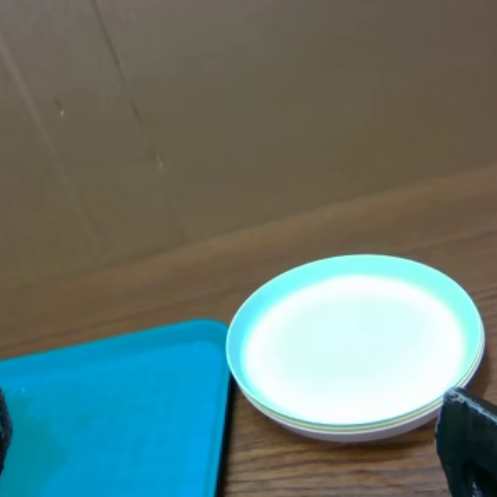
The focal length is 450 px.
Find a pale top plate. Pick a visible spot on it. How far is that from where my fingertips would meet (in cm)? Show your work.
Where the fingertips would meet: pixel (220, 411), depth ≈ 9.5 cm
Pale top plate: pixel (356, 343), depth ≈ 34.5 cm
Forward = object depth - fingertip depth = 34.5 - 9.5 = 25.0 cm
Right of the fingertips ≈ 10.5 cm
Down from the fingertips ≈ 3.9 cm
Straight-line distance = √(forward² + right² + down²) = √(25.0² + 10.5² + 3.9²) = 27.4 cm
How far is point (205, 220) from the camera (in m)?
0.637
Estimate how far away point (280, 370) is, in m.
0.344
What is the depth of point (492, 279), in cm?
37.0
